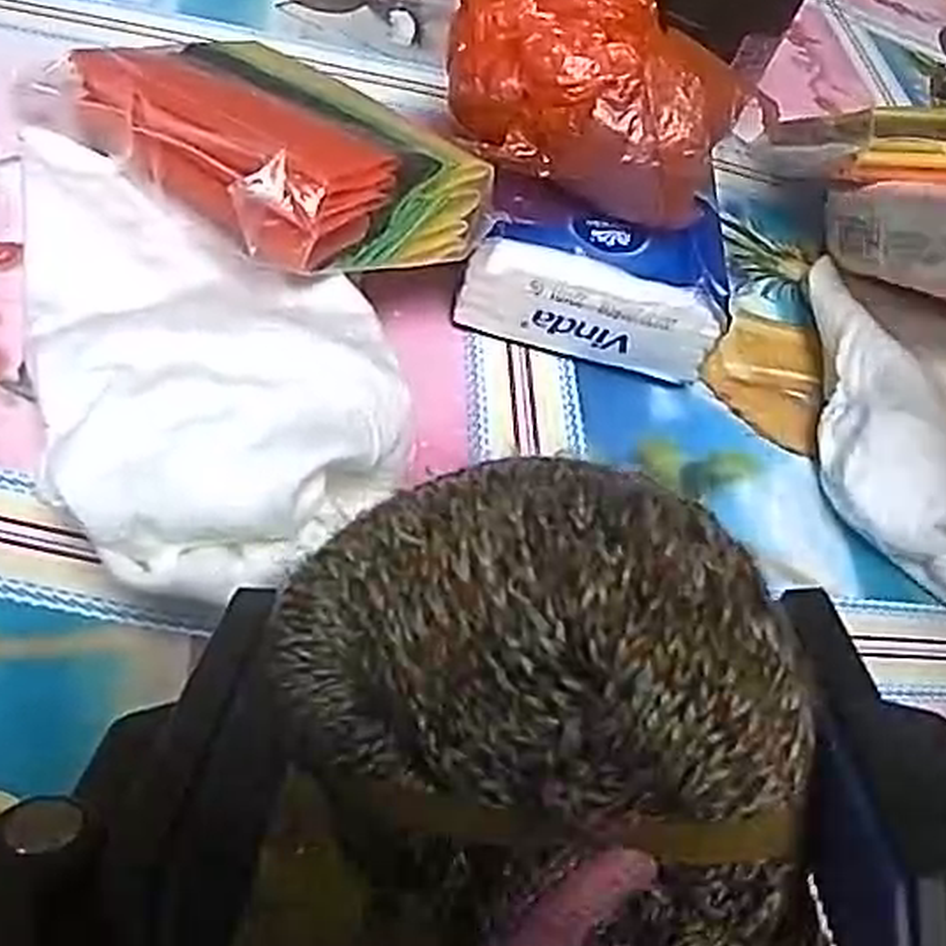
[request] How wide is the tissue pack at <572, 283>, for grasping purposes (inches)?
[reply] About 1.1 in across.
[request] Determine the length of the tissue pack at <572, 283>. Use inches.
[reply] I'd put the tissue pack at <572, 283> at 2.0 in.
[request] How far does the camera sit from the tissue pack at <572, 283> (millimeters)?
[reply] That's 208 mm.
